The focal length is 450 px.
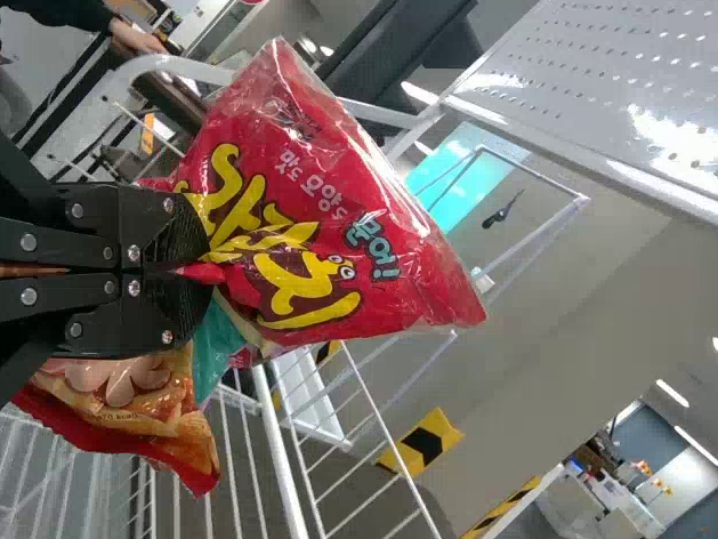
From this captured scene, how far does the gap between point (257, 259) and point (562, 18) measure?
0.470 m

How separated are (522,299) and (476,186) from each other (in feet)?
2.075

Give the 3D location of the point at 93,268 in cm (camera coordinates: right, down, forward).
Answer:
(-7.5, 0.0, 12.6)

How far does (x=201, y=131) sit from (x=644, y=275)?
5.010 feet

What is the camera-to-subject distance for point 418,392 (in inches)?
62.05

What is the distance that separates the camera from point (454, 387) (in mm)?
1490

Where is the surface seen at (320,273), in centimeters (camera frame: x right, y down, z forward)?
(-1.4, 0.1, 16.5)

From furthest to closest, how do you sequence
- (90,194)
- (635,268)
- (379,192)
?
(635,268) > (379,192) > (90,194)

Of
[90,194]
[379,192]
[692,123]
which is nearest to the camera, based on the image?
[90,194]

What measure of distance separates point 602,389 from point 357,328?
71.02 inches

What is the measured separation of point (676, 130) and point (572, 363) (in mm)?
1359

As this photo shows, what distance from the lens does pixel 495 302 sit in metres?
1.554

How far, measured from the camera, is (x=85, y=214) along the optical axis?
12.1 centimetres

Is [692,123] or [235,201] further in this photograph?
[692,123]

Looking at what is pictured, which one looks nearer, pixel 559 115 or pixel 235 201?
pixel 235 201

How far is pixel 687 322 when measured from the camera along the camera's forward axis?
5.352ft

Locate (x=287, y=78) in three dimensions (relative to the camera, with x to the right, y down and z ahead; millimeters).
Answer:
(-33, -88, 205)

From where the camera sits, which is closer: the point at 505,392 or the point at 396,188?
the point at 396,188

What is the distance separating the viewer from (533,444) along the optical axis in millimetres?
1700

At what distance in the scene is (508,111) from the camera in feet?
1.433

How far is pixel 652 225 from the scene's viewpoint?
1332mm

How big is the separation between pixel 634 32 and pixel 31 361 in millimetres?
486

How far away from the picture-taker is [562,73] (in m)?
0.419
